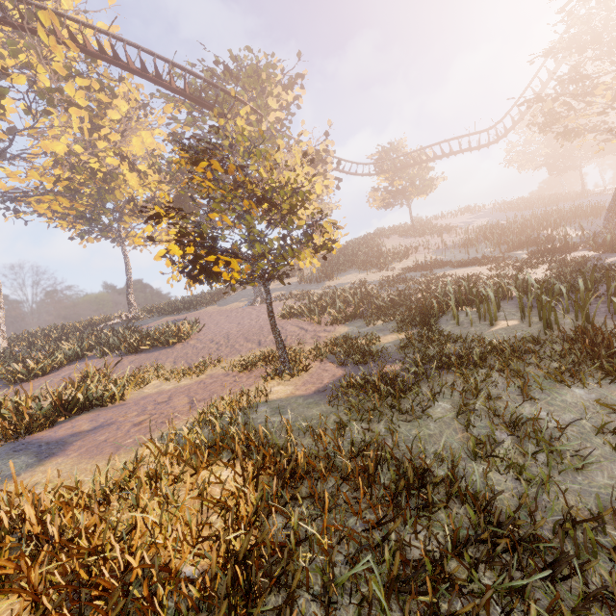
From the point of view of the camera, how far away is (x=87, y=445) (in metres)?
5.88

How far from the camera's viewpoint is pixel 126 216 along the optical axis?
1139 inches

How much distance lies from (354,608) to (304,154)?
31.3 feet

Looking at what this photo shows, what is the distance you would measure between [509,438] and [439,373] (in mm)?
1707

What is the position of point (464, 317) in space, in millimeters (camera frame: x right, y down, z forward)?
(5324, 311, 10484)

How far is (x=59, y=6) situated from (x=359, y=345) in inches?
1534

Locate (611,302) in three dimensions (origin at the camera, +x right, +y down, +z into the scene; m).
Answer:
(8.67, -0.15, 8.80)

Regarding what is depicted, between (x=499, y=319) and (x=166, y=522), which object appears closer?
(x=166, y=522)

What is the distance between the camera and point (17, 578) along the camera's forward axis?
2.52 meters

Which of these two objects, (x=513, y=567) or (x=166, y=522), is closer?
(x=513, y=567)

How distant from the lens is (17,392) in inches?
393

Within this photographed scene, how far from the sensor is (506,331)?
323 inches

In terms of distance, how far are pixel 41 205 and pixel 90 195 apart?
3.78m

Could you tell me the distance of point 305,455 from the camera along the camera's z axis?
3783 mm

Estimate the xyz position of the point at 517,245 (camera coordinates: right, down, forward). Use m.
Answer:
(14.95, -4.43, 22.00)

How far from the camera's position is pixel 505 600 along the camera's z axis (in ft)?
8.03

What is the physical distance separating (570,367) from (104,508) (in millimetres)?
7110

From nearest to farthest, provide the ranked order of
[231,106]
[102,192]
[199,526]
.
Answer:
[199,526] < [231,106] < [102,192]

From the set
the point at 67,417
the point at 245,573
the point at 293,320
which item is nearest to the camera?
the point at 245,573

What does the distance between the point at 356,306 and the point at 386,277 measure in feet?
34.9

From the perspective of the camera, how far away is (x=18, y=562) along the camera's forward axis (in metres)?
2.94

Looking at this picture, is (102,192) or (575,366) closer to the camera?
(575,366)

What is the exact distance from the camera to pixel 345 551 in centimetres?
284
